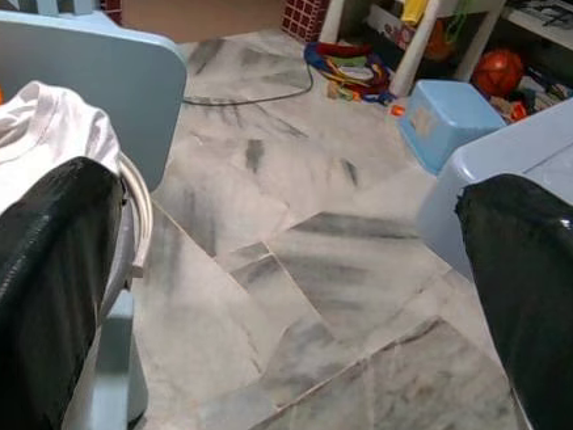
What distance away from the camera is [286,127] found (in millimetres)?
1593

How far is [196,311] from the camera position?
1046 millimetres

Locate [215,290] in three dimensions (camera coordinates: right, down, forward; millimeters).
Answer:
(-147, 154, 1094)

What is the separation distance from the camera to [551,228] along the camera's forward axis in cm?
7.8

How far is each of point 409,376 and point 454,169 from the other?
2.895 ft

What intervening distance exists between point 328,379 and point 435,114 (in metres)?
0.875

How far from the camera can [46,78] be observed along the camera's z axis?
1.632ft

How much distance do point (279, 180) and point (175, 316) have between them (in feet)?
1.693

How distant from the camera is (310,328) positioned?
1083 mm

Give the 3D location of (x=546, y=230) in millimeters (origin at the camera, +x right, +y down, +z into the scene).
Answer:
(37, 2, 79)

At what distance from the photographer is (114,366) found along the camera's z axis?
0.624 metres

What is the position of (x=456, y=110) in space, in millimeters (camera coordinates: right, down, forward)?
(485, -299, 1544)

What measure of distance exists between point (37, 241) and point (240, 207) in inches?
48.35

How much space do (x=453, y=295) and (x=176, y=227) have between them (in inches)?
25.35

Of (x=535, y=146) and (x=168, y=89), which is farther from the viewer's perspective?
(x=168, y=89)

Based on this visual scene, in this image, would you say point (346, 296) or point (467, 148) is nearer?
point (467, 148)

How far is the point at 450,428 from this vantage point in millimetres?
997

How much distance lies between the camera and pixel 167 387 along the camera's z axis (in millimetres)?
925

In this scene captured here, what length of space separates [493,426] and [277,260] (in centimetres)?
51.8

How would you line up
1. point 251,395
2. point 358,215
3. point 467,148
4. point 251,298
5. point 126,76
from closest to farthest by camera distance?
point 467,148 → point 126,76 → point 251,395 → point 251,298 → point 358,215

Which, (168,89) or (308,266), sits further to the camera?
(308,266)

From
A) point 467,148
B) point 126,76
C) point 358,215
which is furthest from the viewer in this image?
point 358,215

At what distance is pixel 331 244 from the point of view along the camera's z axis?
1.272 meters
